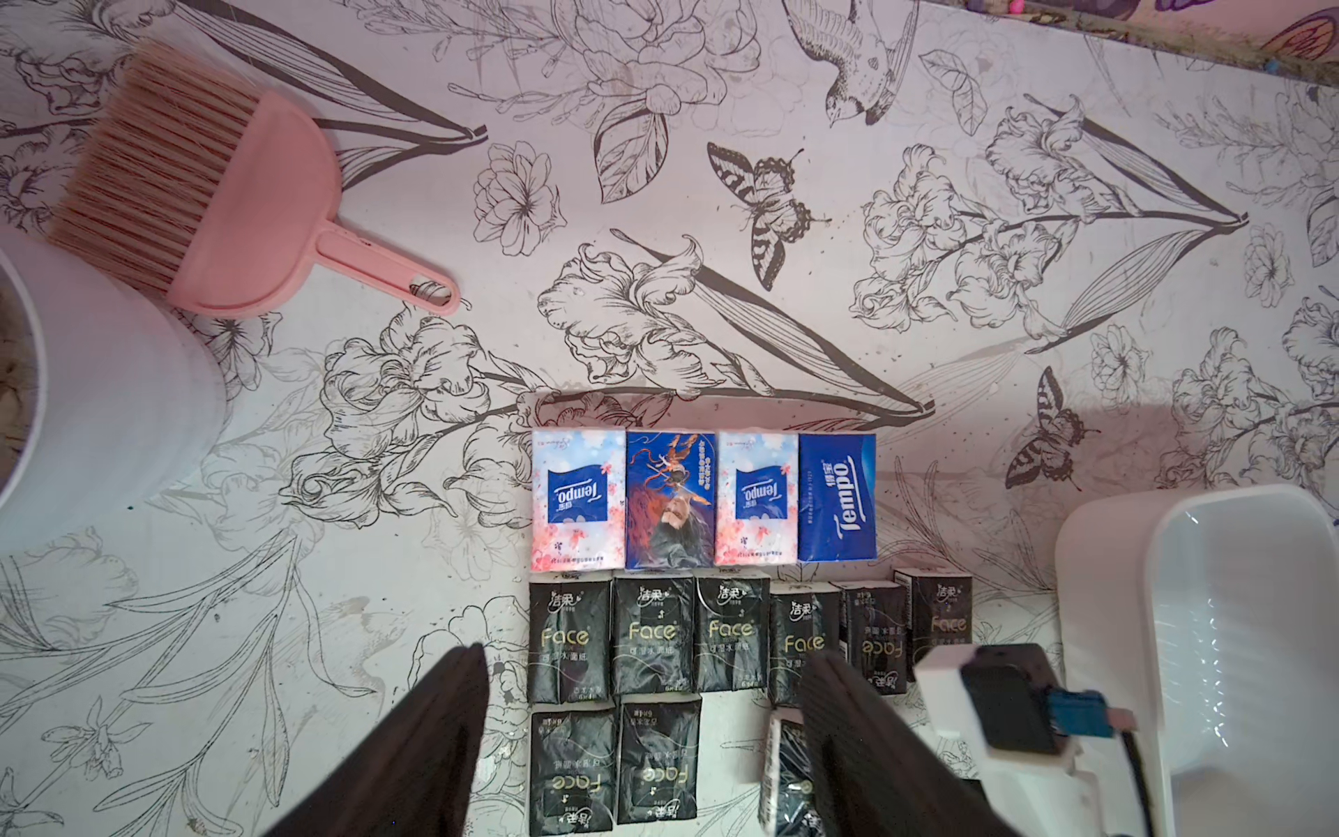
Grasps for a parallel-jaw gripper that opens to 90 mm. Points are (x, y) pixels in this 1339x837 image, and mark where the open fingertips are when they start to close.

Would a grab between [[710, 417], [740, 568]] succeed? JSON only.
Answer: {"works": true}

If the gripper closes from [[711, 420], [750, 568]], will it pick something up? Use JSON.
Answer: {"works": true}

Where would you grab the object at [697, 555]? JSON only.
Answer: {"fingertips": [[704, 571], [705, 415]]}

